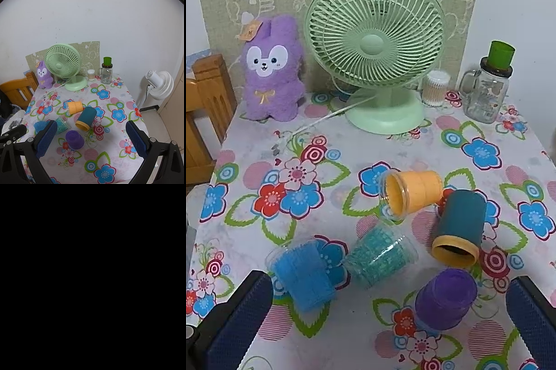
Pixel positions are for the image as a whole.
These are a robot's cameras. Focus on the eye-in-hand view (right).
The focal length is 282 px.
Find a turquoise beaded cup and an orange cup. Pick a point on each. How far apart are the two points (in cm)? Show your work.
Turquoise beaded cup: pixel (383, 252), depth ≈ 33.8 cm
Orange cup: pixel (413, 191), depth ≈ 40.1 cm
Gap in the image plane ≈ 8.7 cm
Depth gap = 40.1 − 33.8 = 6.3 cm
Total distance = √(gap in the image plane² + depth gap²) = √(8.7² + 6.3²) = 10.7 cm
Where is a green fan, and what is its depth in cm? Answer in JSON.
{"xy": [376, 43], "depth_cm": 36.2}
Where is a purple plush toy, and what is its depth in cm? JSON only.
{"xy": [273, 75], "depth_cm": 49.0}
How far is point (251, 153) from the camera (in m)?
0.507
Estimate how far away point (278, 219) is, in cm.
42.4
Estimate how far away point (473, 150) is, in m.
0.553
